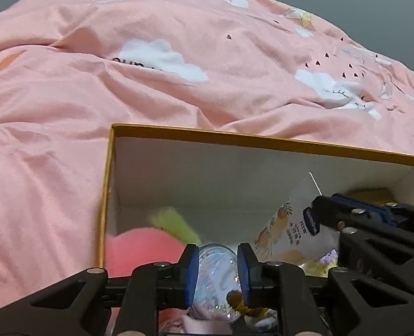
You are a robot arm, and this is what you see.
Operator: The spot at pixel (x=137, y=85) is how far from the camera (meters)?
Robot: Along the camera's viewing axis, the spot at pixel (x=137, y=85) is 0.373 m out.
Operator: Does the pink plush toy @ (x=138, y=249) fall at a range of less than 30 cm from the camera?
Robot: yes
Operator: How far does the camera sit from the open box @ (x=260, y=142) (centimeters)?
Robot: In this image, the depth of the open box @ (x=260, y=142) is roughly 22.0 cm.
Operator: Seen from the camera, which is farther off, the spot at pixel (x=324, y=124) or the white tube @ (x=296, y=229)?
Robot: When the spot at pixel (x=324, y=124) and the white tube @ (x=296, y=229) are compared by camera distance, the farther is the spot at pixel (x=324, y=124).
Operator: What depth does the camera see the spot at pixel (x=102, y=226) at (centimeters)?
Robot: In camera coordinates, the spot at pixel (x=102, y=226) has a depth of 15.8 cm.
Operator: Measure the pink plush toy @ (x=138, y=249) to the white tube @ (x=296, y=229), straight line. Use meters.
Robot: The vector from the pink plush toy @ (x=138, y=249) to the white tube @ (x=296, y=229) has a length of 0.118 m.
